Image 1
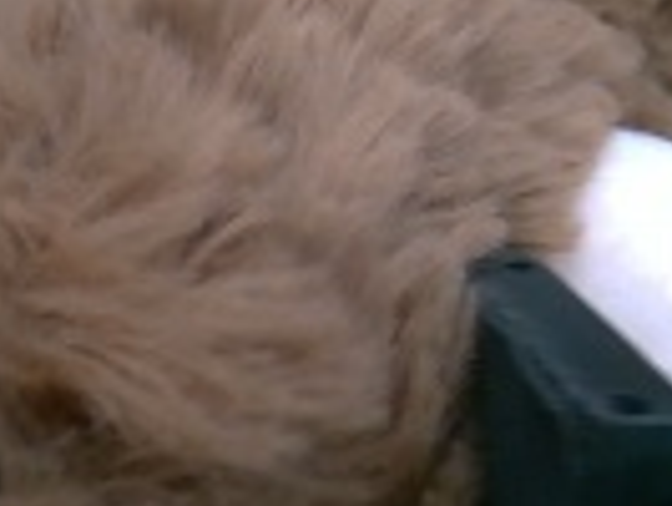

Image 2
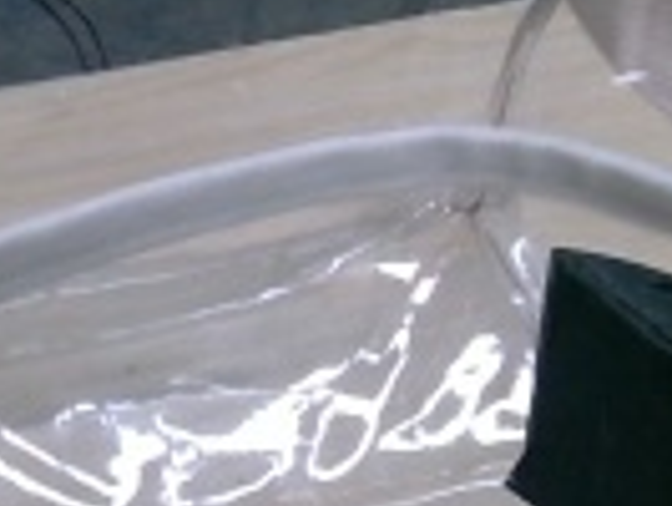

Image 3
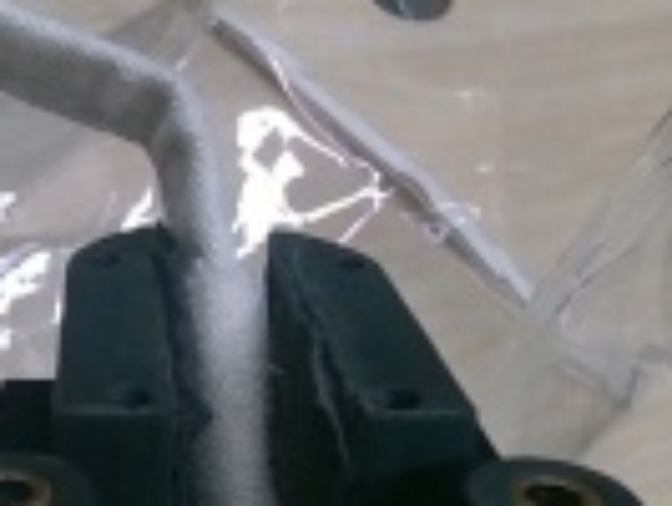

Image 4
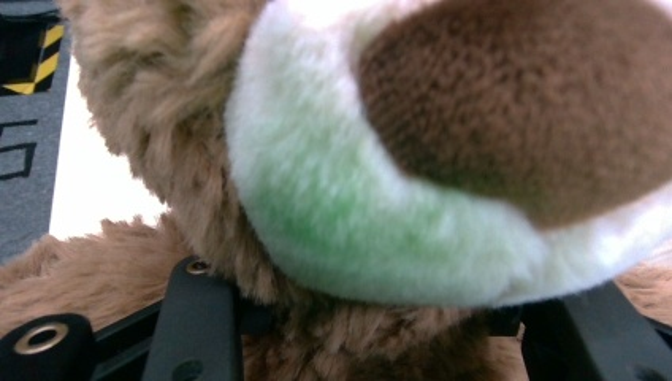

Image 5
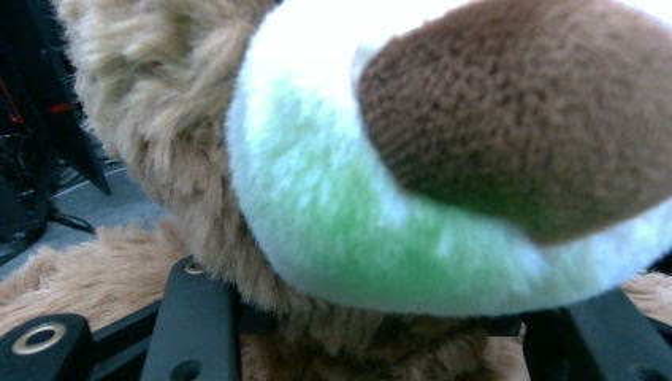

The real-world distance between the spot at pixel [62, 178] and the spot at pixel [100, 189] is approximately 14.8 in.
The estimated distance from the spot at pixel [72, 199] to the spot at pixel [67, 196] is 1.5 in.
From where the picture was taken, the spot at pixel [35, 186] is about 59.3 in away.
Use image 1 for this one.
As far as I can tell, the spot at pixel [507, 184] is 4.3 in from the camera.
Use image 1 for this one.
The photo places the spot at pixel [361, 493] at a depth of 3.5 in.
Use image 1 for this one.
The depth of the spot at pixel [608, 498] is 3.1 in.
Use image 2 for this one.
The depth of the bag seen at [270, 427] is 13.3 in.
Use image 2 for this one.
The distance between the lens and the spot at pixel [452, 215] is 15.7 in.
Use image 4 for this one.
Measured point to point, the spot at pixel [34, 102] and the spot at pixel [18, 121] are 3.2 in apart.
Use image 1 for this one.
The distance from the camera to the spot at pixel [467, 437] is 3.6 in.
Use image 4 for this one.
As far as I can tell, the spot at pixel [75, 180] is 10.1 in from the camera.
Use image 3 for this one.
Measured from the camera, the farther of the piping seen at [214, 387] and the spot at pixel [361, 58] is the spot at pixel [361, 58].
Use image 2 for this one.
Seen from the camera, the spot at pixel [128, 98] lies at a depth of 16.2 in.
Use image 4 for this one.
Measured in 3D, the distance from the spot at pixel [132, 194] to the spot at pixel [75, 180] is 1.8 in.
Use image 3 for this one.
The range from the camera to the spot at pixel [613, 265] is 15.9 in.
